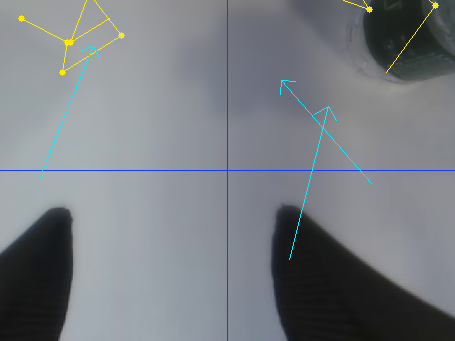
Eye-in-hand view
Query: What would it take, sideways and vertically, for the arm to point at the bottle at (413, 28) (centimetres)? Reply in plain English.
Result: I'd say 11.3 cm to the right and 3.6 cm up.
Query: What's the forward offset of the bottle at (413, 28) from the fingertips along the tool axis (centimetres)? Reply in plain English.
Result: I'd say 11.5 cm.
